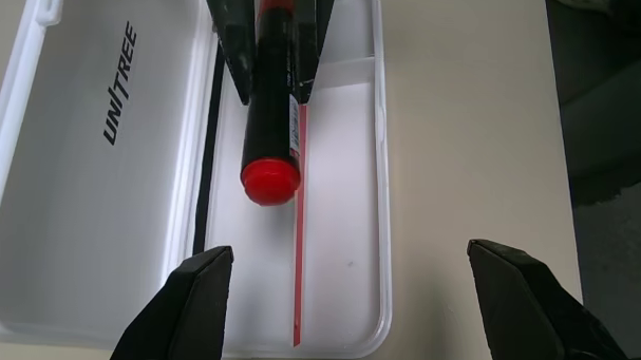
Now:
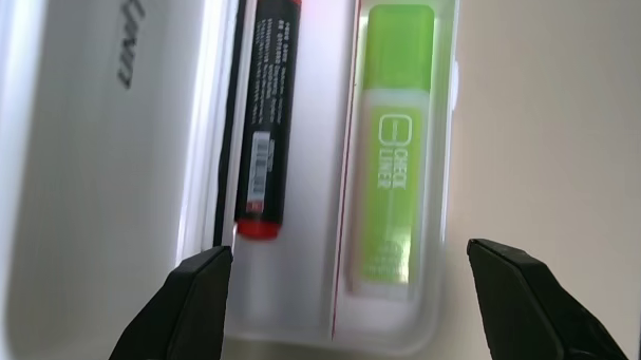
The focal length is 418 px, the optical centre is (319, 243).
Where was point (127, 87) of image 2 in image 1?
[112, 144]
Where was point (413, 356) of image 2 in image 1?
[369, 358]
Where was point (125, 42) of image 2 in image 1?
[110, 113]
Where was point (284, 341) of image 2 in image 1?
[254, 355]
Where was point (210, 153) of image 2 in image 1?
[188, 201]
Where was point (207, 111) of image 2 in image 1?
[185, 169]
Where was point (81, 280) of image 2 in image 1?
[66, 275]
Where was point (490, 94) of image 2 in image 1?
[416, 133]
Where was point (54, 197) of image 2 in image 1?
[46, 206]
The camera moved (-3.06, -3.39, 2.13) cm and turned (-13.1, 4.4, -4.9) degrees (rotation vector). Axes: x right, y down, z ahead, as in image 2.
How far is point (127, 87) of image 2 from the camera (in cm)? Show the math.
In image 1: (112, 144)
Lens distortion: small
Without the rotation = (112, 144) rotated by (13.1, -4.4, 4.9) degrees = (63, 6)
Disparity in y = 6 - 87 = -81 px
Pixels from centre = 6 - 243 = -237 px
Depth = (focal length * move down - pixels from centre * move ahead) / disparity = (418 * (-3.39) - (-237) * 2.13) / (-81) = (-1417.02 - (-504.81)) / (-81) = -912.21 / (-81) = 11.3 cm
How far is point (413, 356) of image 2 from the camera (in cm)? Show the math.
In image 1: (369, 358)
Lens distortion: small
Without the rotation = (369, 358) rotated by (13.1, -4.4, 4.9) degrees = (330, 262)
Disparity in y = 262 - 356 = -94 px
Pixels from centre = 262 - 243 = 19 px
Depth = (focal length * move down - pixels from centre * move ahead) / disparity = (418 * (-3.39) - 19 * 2.13) / (-94) = (-1417.02 - 40.47) / (-94) = -1457.49 / (-94) = 15.5 cm
